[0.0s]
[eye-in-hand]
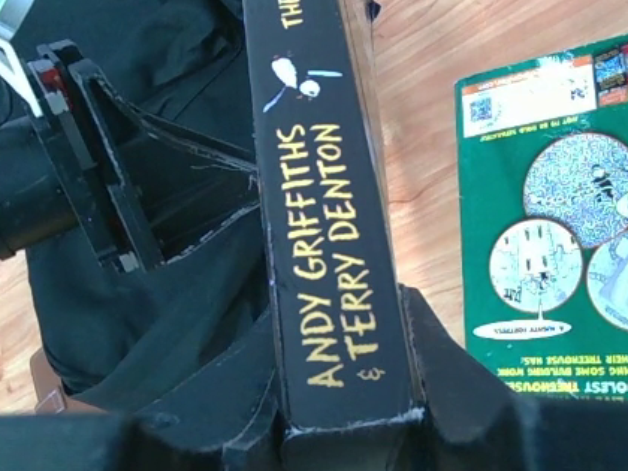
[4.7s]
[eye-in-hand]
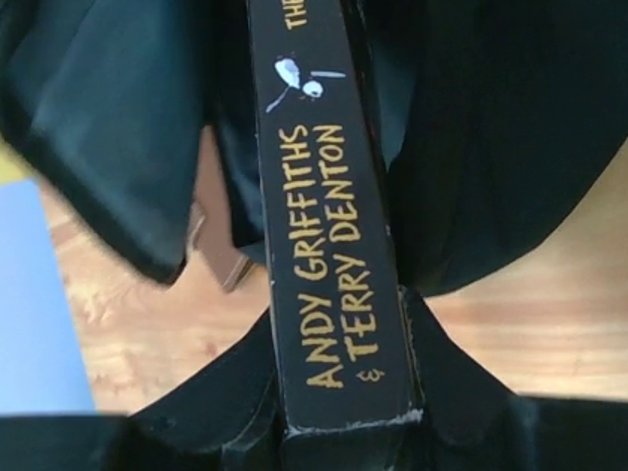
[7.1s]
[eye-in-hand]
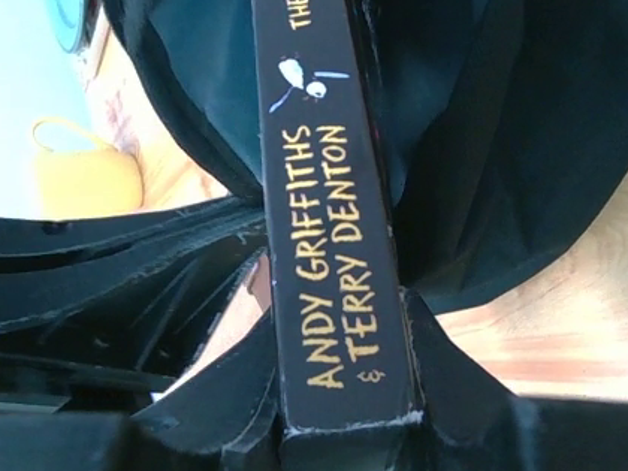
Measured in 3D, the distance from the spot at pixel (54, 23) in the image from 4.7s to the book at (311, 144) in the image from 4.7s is 9.0 centimeters.
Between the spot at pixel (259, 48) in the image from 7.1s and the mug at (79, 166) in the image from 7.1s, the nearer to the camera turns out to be the spot at pixel (259, 48) in the image from 7.1s.
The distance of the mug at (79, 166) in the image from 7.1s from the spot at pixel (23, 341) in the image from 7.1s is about 47.4 centimeters.
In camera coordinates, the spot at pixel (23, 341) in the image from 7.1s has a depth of 19.7 centimeters.
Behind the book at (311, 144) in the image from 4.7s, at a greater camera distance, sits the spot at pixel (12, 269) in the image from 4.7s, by 68.0 centimeters.
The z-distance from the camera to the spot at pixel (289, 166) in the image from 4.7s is 9.6 centimeters.
